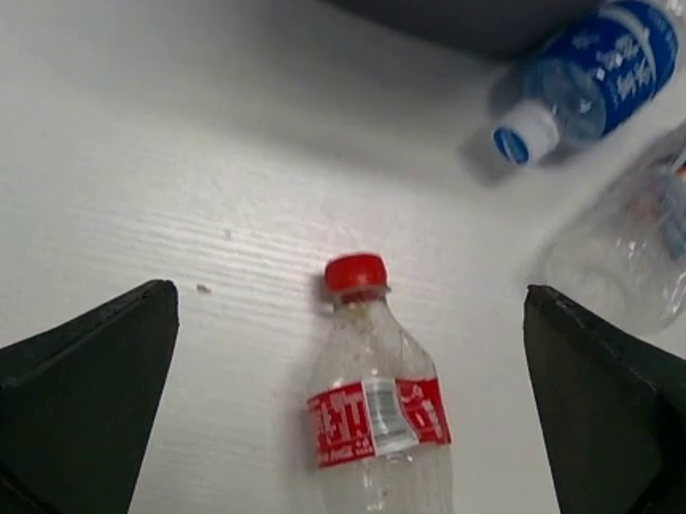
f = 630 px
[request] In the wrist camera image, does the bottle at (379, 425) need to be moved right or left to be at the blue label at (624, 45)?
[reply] Right.
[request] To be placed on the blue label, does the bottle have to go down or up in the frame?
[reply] Up.
